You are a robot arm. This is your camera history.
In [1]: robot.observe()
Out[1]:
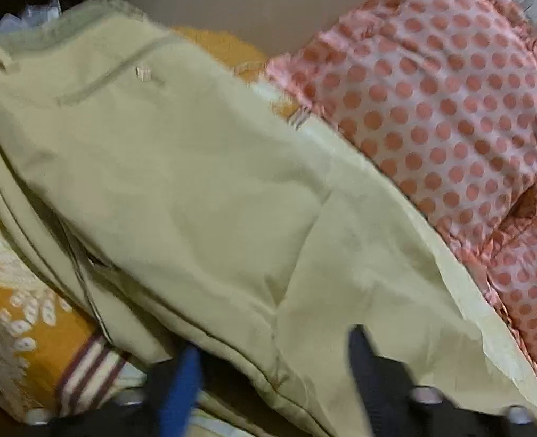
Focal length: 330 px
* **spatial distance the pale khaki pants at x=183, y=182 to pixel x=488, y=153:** 50.2 cm
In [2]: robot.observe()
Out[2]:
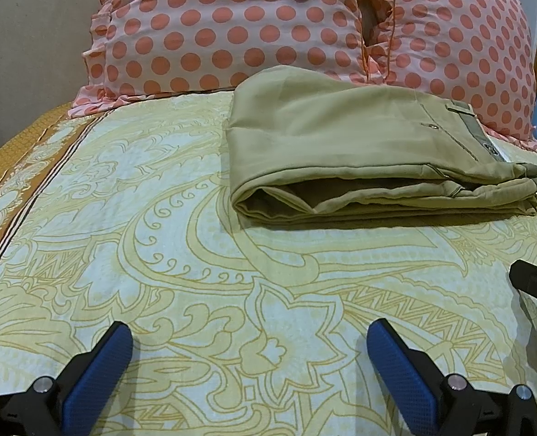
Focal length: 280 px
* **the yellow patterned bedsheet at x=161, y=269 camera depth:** 12.8 cm
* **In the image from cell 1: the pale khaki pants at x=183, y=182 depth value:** 15.6 cm
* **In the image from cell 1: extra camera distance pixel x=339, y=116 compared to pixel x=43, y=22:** 29.5 cm
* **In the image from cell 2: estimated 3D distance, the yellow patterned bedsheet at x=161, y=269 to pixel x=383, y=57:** 49.4 cm
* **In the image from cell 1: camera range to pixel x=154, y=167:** 15.0 cm
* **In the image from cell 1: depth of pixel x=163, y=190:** 14.4 cm
